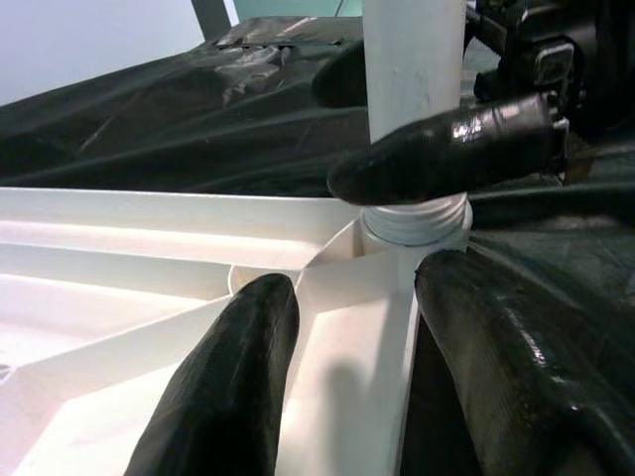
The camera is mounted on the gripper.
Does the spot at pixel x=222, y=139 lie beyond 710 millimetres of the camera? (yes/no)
No
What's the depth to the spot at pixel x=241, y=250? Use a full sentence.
The range from the camera to the spot at pixel x=241, y=250 is 227 millimetres.
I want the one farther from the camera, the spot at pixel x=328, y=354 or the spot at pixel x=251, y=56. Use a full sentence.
Ranking the spot at pixel x=328, y=354 and the spot at pixel x=251, y=56 by depth, the farther comes out as the spot at pixel x=251, y=56.
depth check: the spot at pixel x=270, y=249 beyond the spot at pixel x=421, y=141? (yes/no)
Yes
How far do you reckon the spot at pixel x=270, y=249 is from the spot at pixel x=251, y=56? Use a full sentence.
A straight line from the spot at pixel x=270, y=249 to the spot at pixel x=251, y=56 would be 332 millimetres long.
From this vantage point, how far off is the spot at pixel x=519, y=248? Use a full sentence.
The spot at pixel x=519, y=248 lies at roughly 211 millimetres from the camera.
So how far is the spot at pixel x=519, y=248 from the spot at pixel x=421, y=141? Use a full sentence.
Measured in 3D, the distance from the spot at pixel x=519, y=248 to the spot at pixel x=421, y=141 is 125 millimetres.
